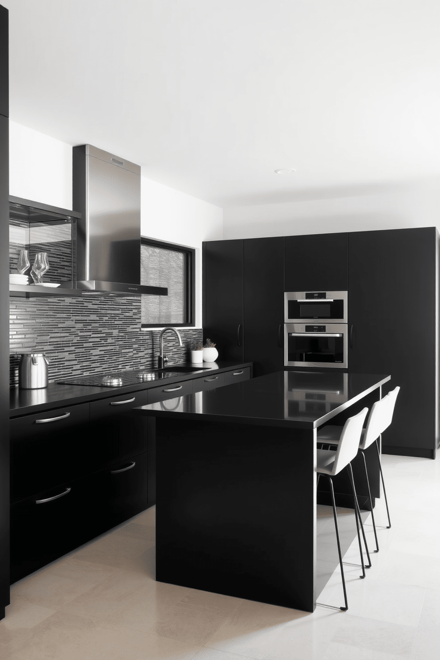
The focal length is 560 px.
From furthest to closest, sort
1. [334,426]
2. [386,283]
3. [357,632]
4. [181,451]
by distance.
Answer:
[386,283]
[334,426]
[181,451]
[357,632]

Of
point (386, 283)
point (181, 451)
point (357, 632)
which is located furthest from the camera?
point (386, 283)

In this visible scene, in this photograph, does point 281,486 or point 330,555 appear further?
point 330,555

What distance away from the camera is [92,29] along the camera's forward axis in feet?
8.25

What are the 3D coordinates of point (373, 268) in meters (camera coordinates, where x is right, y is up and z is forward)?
(1.47, 0.59, 5.35)

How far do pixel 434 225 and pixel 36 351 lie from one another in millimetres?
3967

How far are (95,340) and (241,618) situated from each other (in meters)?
2.49

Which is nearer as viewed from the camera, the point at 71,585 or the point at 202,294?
the point at 71,585

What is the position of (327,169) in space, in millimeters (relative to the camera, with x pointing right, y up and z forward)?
(935, 1404, 4887)

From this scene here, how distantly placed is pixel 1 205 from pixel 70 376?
187 centimetres

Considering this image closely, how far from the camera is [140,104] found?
11.1ft

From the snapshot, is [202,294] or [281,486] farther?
[202,294]

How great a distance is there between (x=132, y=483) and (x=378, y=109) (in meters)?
2.86

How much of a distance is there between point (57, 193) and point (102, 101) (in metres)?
0.86

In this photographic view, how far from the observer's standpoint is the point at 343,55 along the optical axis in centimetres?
278

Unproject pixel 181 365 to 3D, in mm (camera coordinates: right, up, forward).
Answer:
(-387, -356, 5582)

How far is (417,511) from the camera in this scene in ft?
12.4

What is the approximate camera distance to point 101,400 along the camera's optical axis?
3.36 m

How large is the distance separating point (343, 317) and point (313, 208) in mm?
1391

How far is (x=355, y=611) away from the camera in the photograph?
97.3 inches

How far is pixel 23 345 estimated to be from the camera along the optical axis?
3.64 meters

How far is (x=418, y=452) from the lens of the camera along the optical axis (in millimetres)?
5281

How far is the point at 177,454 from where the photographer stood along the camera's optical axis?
2738 millimetres
